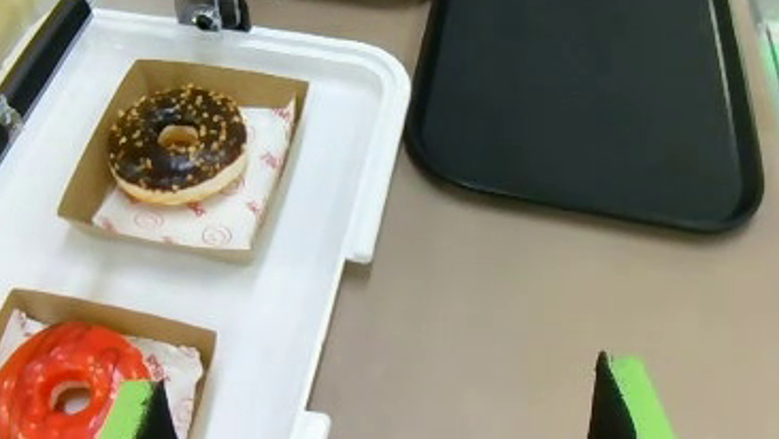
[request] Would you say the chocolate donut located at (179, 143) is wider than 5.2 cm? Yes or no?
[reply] yes
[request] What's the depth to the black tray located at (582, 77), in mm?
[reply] approx. 580 mm
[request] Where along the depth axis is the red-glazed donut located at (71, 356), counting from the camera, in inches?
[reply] approx. 15.6 in
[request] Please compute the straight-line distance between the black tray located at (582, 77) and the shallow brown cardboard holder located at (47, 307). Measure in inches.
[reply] approx. 16.7 in
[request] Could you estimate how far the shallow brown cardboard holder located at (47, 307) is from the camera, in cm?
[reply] approx. 42.8 cm
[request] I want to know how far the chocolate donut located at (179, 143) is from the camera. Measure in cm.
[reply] approx. 49.2 cm
